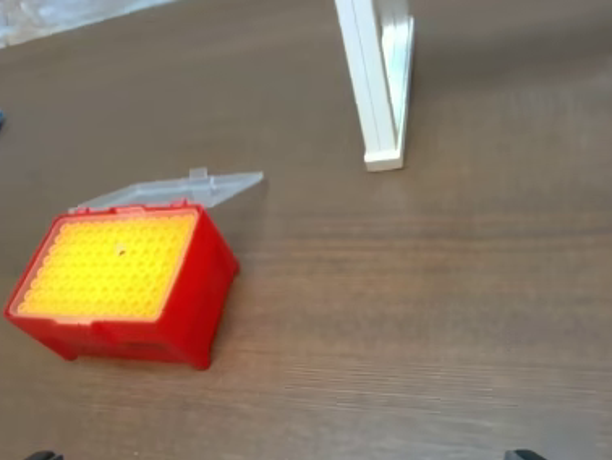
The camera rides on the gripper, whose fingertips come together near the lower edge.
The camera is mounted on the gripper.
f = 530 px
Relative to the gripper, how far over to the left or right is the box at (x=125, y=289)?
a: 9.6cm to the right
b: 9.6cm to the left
b: 9.6cm to the left
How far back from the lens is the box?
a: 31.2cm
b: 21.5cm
a: 31.2cm
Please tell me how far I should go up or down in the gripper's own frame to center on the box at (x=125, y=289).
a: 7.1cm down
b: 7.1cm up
a: 7.1cm down
